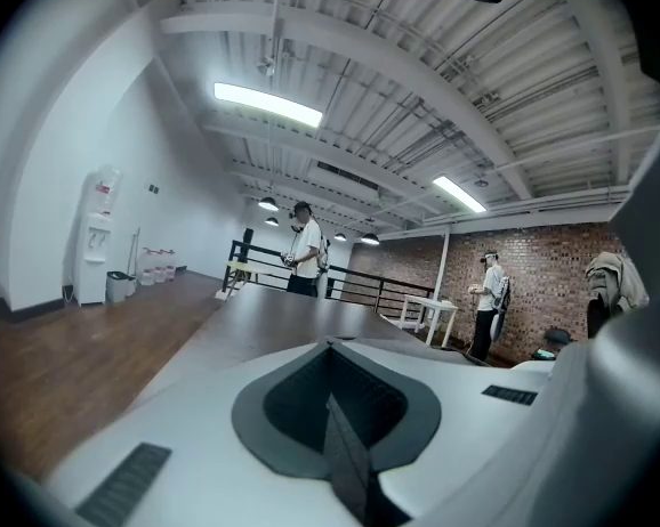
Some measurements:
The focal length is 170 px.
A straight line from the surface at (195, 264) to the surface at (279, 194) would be 3.65 m long.
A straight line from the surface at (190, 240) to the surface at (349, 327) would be 4.19 m long.
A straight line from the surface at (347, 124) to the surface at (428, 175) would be 1.92 m long.
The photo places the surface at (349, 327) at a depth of 0.75 m.
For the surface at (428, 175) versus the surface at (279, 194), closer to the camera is the surface at (428, 175).
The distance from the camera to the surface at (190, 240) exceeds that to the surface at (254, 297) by 2.44 m.
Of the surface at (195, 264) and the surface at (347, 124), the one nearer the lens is the surface at (347, 124).
